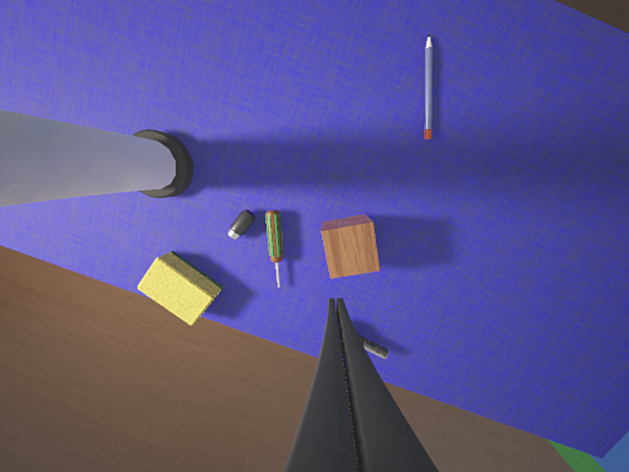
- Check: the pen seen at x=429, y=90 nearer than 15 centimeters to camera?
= no
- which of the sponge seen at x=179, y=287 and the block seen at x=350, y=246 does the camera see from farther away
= sponge
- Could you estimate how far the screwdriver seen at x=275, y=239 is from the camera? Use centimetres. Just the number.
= 33.1
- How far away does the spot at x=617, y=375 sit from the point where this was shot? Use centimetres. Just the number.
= 38.0
